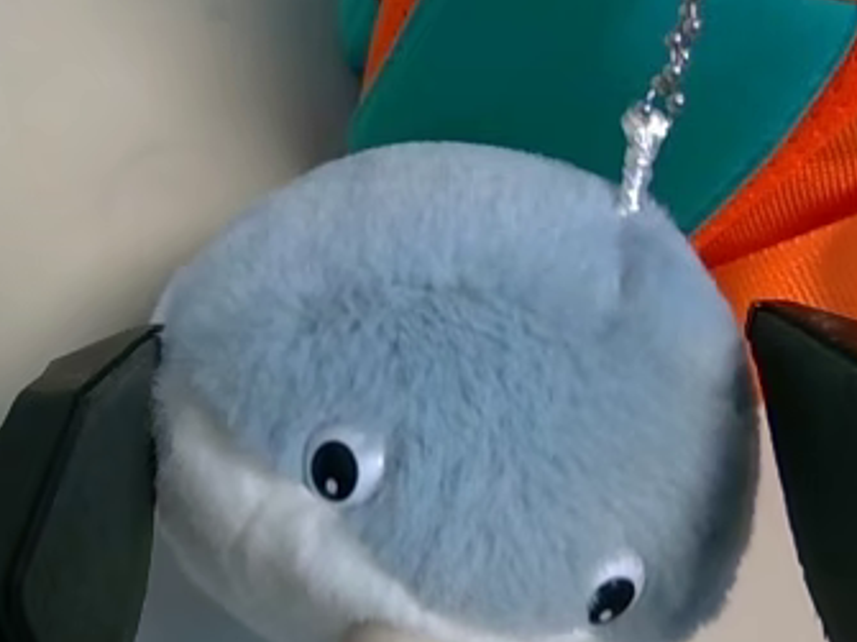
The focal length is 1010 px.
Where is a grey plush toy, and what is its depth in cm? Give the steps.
Location: (459, 415)
Edge pixels: (158, 492), (747, 369)
Size in pixels = sqrt((747 - 158)^2 + (492 - 369)^2) = 602 px
Physical size: about 6.7 cm
Depth = focal length * physical size / size in pixels = 1010 * 6.7 / 602 = 11.2 cm
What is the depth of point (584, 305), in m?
0.110
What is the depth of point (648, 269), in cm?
11.2
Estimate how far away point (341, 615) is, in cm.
10.4
